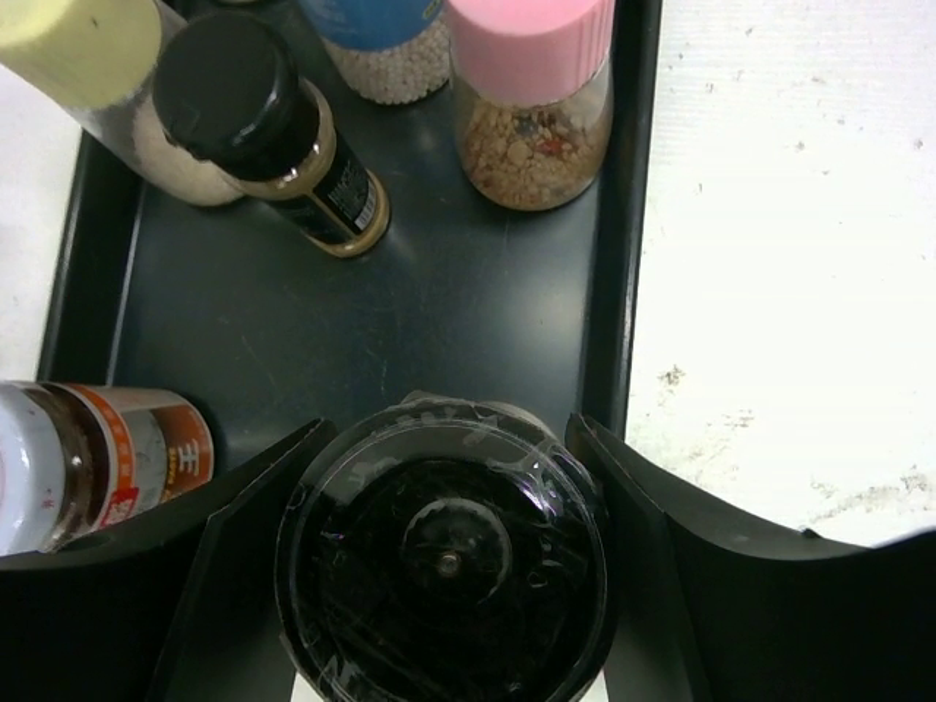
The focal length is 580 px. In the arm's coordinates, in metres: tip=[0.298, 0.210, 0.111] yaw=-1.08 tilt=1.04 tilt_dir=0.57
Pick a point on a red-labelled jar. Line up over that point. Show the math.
Red-labelled jar: pixel (88, 455)
Spot straight below the gripper: (451, 430)
Offset right in the image ≈ -0.115 m
Offset up in the image ≈ -0.005 m
Image right, in the arm's axes = (cos(yaw), sin(yaw)) = (cos(-1.08), sin(-1.08)) = (0.471, -0.882)
Image up, in the arm's axes = (-sin(yaw), cos(yaw)) = (0.882, 0.471)
Move = offset right × image right + offset up × image up = -0.115 × (0.471, -0.882) + (-0.005) × (0.882, 0.471) = (-0.059, 0.099) m
Goal = tip + move = (0.298, 0.210) + (-0.059, 0.099) = (0.239, 0.309) m
Length of the move = √((-0.059)² + 0.099²) = 0.115 m
Lined up to begin with (within 0.02 m)? 0.115 ≥ 0.02, so no
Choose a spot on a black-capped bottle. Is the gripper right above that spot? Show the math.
Black-capped bottle: pixel (446, 556)
Spot straight below the gripper: (451, 430)
Offset right in the image ≈ 0.009 m
Offset up in the image ≈ -0.021 m
Image right, in the arm's axes = (cos(yaw), sin(yaw)) = (cos(-1.08), sin(-1.08)) = (0.471, -0.882)
Image up, in the arm's axes = (-sin(yaw), cos(yaw)) = (0.882, 0.471)
Move = offset right × image right + offset up × image up = 0.009 × (0.471, -0.882) + (-0.021) × (0.882, 0.471) = (-0.014, -0.018) m
Goal = tip + move = (0.298, 0.210) + (-0.014, -0.018) = (0.284, 0.192) m
Length of the move = √((-0.014)² + (-0.018)²) = 0.023 m
Lined up (within 0.02 m)? 0.023 ≥ 0.02, so no
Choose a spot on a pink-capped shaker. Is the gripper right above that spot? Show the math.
Pink-capped shaker: pixel (530, 88)
Spot straight below the gripper: (451, 430)
Offset right in the image ≈ 0.024 m
Offset up in the image ≈ 0.095 m
Image right, in the arm's axes = (cos(yaw), sin(yaw)) = (cos(-1.08), sin(-1.08)) = (0.471, -0.882)
Image up, in the arm's axes = (-sin(yaw), cos(yaw)) = (0.882, 0.471)
Move = offset right × image right + offset up × image up = 0.024 × (0.471, -0.882) + 0.095 × (0.882, 0.471) = (0.095, 0.024) m
Goal = tip + move = (0.298, 0.210) + (0.095, 0.024) = (0.393, 0.234) m
Length of the move = √(0.095² + 0.024²) = 0.098 m
Lined up (within 0.02 m)? 0.098 ≥ 0.02, so no
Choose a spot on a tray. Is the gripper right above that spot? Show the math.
Tray: pixel (439, 293)
Spot straight below the gripper: (451, 430)
Offset right in the image ≈ -0.019 m
Offset up in the image ≈ 0.061 m
Image right, in the arm's axes = (cos(yaw), sin(yaw)) = (cos(-1.08), sin(-1.08)) = (0.471, -0.882)
Image up, in the arm's axes = (-sin(yaw), cos(yaw)) = (0.882, 0.471)
Move = offset right × image right + offset up × image up = -0.019 × (0.471, -0.882) + 0.061 × (0.882, 0.471) = (0.045, 0.045) m
Goal = tip + move = (0.298, 0.210) + (0.045, 0.045) = (0.343, 0.255) m
Length of the move = √(0.045² + 0.045²) = 0.064 m
Lined up (within 0.02 m)? 0.064 ≥ 0.02, so no
